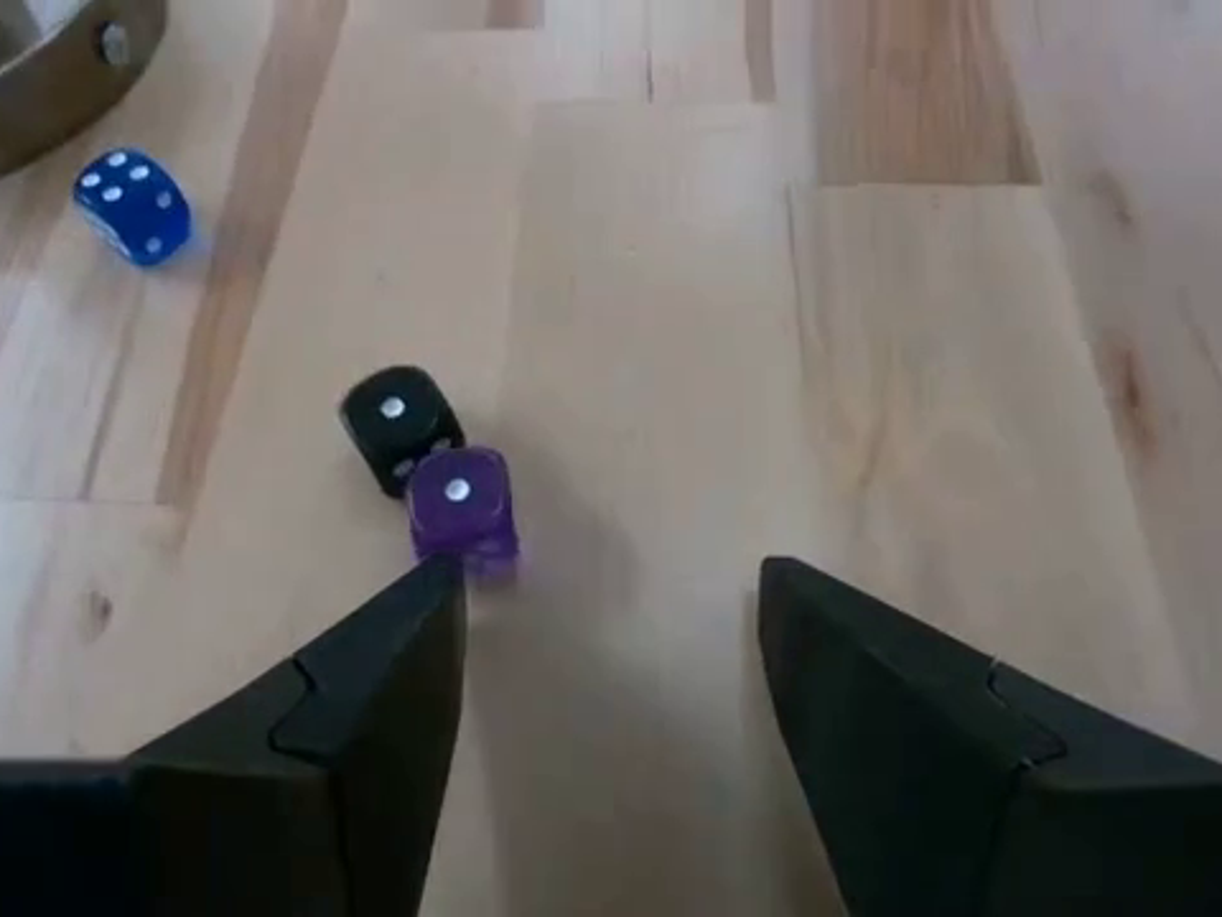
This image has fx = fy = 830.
[request] From the camera's viewpoint, should the black die at (395, 426) be moved right or left to close the sideways gap to the blue die at (133, 207)?
[reply] Left.
[request] Does moving the blue die at (133, 207) rightward, as the camera sees it, eat into the gap between it and the purple die at (464, 510)?
[reply] Yes.
[request] If a waterline drawn on the image rose steadily from its bottom edge, which of the blue die at (133, 207) or the black die at (395, 426) would it reach first?
[reply] The black die.
